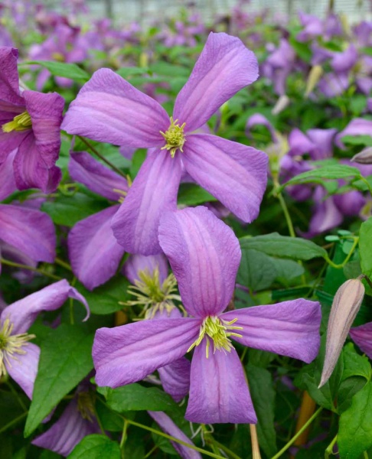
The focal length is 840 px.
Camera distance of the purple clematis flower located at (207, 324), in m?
0.331 metres
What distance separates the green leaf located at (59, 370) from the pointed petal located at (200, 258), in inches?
3.4 inches
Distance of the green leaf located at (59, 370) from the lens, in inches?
14.1 inches
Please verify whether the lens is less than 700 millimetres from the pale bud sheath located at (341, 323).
yep
